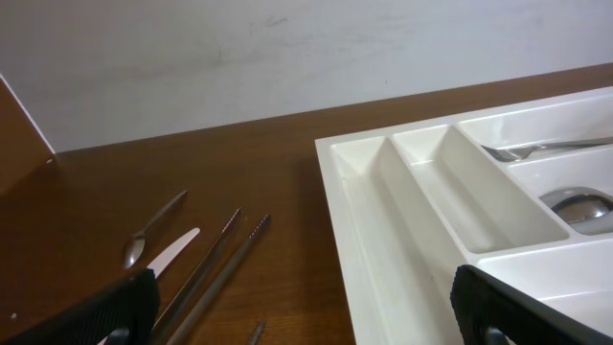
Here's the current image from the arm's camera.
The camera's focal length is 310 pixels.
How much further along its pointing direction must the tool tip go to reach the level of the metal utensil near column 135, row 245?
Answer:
21.4 cm
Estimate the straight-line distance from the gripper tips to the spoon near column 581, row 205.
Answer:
34.1 cm
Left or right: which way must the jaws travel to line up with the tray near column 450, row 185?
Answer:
Right
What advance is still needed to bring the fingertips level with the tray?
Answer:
26.0 cm
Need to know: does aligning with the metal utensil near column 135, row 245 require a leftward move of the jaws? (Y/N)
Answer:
Y
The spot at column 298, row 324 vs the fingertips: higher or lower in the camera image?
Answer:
Lower
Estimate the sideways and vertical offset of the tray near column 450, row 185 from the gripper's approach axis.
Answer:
17.2 cm right; 10.6 cm down
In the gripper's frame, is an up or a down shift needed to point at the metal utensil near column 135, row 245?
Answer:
Down
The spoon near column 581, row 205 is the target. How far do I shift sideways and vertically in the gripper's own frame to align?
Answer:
27.0 cm right; 9.0 cm down
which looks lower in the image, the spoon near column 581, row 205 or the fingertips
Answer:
The fingertips
